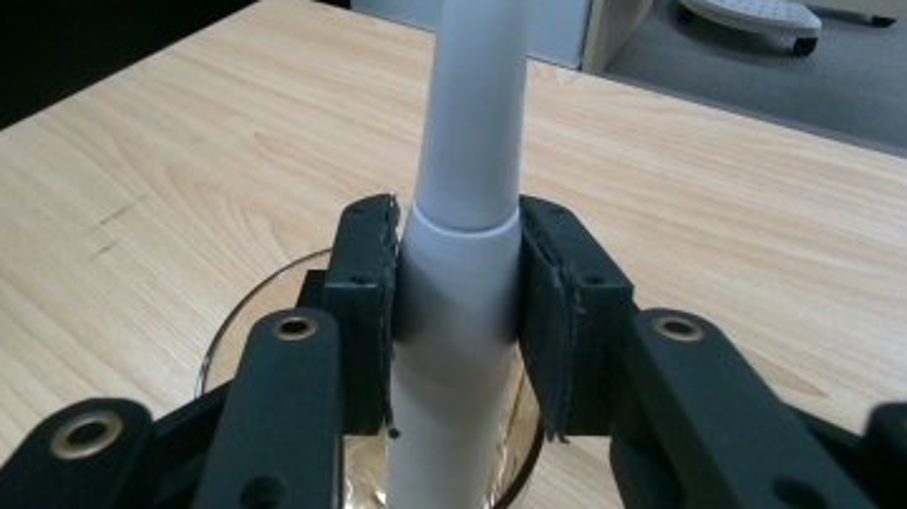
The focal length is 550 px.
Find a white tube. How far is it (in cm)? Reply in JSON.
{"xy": [454, 301], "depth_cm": 8.7}
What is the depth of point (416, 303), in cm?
8.9
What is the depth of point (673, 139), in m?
0.336
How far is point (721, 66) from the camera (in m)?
1.448
